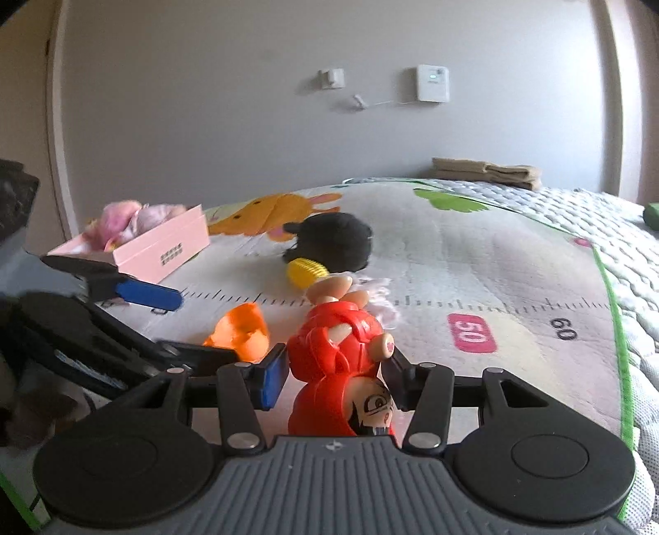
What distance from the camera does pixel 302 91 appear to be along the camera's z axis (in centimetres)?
105.0

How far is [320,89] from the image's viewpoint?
3.438 feet

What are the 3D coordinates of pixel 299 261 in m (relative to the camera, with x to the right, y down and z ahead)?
(-0.036, -0.017, 0.313)

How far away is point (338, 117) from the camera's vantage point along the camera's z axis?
43.15 inches

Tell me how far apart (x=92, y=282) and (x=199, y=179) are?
120.4 centimetres

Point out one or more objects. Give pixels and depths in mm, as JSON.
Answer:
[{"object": "pink box", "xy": [164, 246], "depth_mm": 359}]

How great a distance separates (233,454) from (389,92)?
4.190 ft

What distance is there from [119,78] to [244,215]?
1.268 m

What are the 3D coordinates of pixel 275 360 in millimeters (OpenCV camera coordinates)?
(-22, 31, 110)

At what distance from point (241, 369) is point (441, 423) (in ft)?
0.205

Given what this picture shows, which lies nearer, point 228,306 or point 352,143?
point 228,306

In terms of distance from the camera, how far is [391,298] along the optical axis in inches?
11.15

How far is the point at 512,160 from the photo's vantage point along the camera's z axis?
112.2cm

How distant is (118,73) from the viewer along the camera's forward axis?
0.948 meters

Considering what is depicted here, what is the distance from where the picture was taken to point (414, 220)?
438 millimetres

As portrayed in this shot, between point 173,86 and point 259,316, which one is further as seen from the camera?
point 173,86

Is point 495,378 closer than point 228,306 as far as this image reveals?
Yes

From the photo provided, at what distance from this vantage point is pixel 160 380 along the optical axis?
0.078 metres
